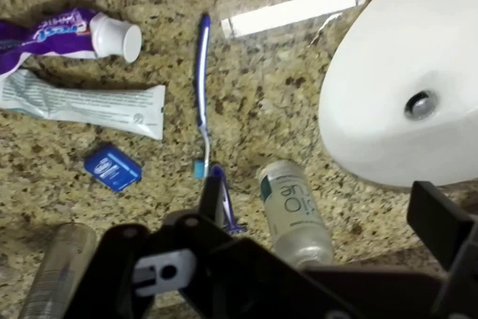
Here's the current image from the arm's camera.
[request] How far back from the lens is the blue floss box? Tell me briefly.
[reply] The blue floss box appears at a camera distance of 14.7 inches.
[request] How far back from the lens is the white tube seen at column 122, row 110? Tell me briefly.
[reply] The white tube seen at column 122, row 110 appears at a camera distance of 12.7 inches.
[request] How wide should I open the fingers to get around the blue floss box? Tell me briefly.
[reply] The blue floss box has a width of 2.0 inches.
